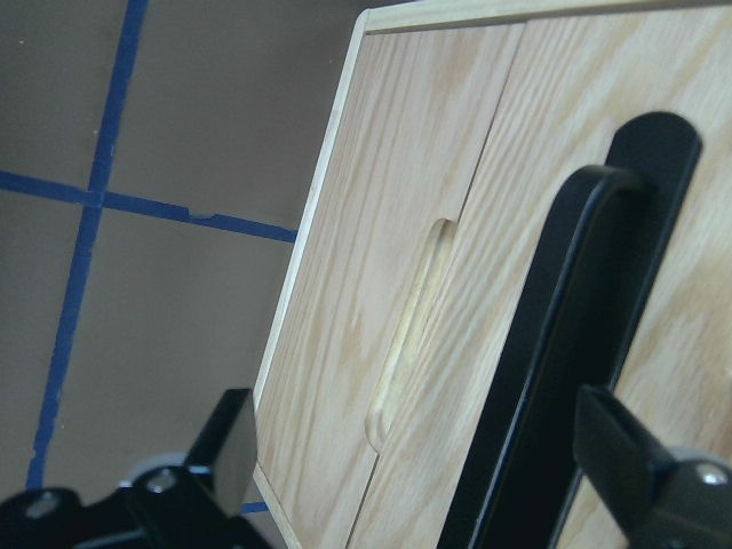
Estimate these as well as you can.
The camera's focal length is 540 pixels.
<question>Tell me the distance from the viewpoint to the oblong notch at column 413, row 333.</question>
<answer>253 millimeters</answer>
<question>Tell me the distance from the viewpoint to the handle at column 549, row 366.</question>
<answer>151 millimeters</answer>
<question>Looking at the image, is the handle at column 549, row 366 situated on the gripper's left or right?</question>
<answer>Right</answer>
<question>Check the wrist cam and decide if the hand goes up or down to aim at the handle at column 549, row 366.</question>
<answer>Up</answer>
